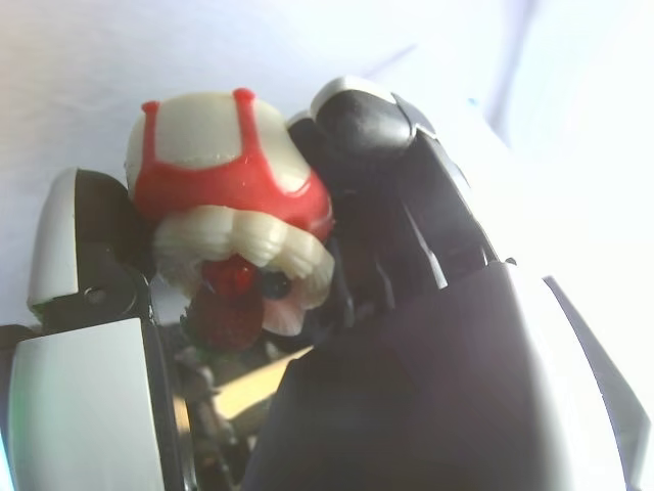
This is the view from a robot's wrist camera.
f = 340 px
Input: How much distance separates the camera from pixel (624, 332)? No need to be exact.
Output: 19 in
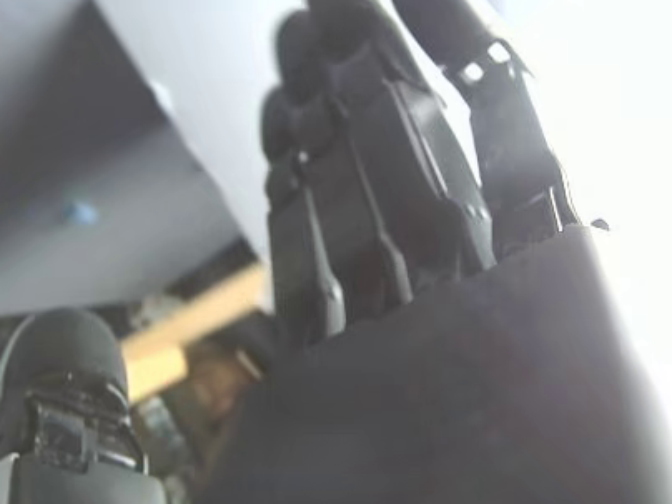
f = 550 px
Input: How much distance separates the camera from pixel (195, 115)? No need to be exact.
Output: 10 in
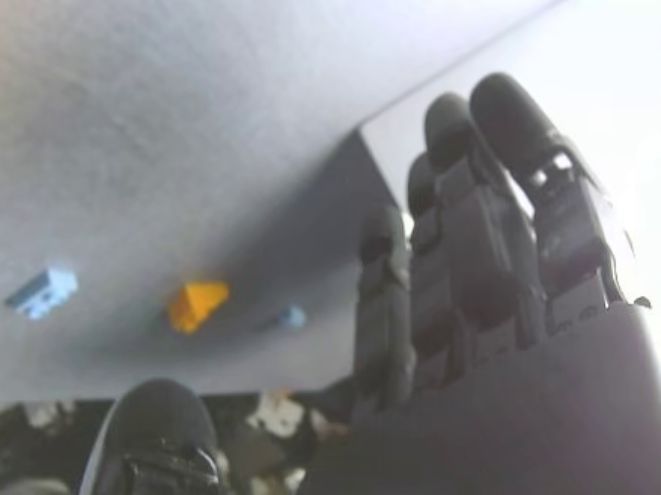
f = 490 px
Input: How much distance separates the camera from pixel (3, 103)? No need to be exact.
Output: 8 in
